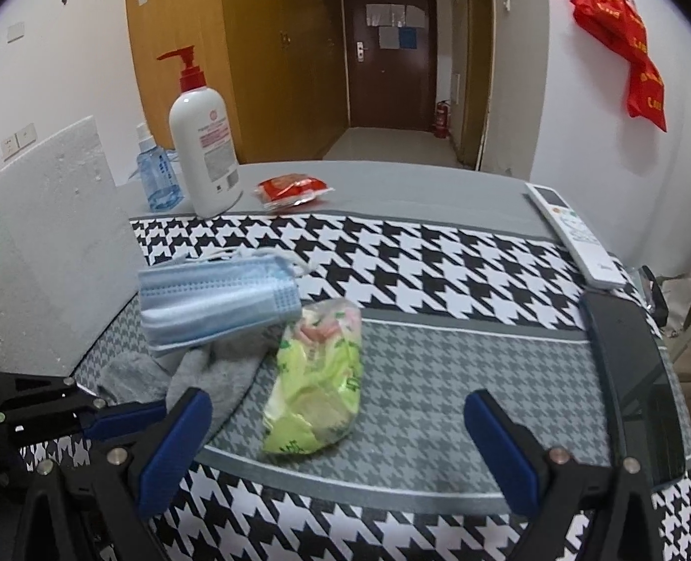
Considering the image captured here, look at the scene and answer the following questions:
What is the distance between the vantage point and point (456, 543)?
92 mm

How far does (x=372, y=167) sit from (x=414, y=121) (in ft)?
11.399

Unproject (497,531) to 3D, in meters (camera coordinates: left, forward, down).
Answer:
(-0.074, 0.092, 0.116)

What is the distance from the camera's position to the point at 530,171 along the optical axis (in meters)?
1.008

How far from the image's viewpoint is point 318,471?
0.125 metres

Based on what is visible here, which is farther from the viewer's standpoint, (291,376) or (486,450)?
(291,376)

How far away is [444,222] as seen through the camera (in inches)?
11.24

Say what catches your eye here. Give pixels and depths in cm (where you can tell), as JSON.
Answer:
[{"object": "dark phone", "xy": [635, 377]}, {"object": "yellow-green packet", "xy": [317, 382], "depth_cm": 12.8}]

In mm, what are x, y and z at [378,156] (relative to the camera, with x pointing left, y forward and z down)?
(-300, 2583, -1119)

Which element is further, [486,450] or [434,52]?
[434,52]

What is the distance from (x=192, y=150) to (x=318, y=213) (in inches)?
5.87

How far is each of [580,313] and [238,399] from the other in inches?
9.93

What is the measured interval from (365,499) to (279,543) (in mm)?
46

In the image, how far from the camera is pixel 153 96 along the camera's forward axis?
1.130m

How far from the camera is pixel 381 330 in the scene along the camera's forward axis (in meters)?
0.190

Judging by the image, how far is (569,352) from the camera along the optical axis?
0.165 metres

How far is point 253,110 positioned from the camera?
132.0 centimetres

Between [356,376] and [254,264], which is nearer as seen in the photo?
[356,376]
